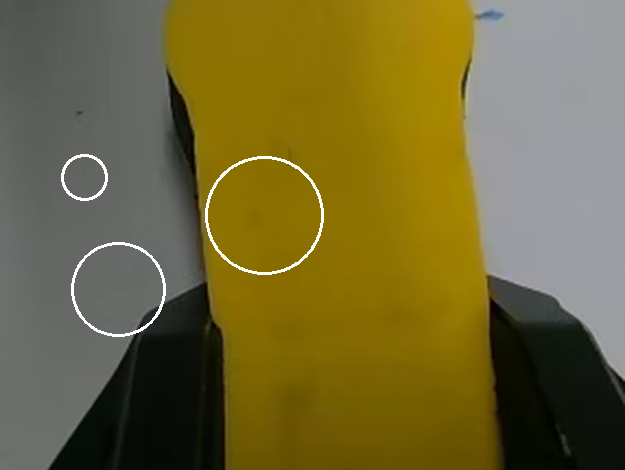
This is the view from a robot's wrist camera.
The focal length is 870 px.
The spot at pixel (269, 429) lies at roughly 80 mm from the camera.
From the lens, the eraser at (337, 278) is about 85 mm away.
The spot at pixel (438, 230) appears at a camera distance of 88 mm.
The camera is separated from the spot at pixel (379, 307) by 85 mm.
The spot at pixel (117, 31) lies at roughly 119 mm from the camera.
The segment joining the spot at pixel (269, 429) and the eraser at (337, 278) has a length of 16 mm.
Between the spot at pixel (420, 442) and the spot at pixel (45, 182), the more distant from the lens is the spot at pixel (45, 182).
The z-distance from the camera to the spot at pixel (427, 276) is 86 mm.
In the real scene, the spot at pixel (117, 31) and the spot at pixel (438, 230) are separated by 58 mm, point to point.
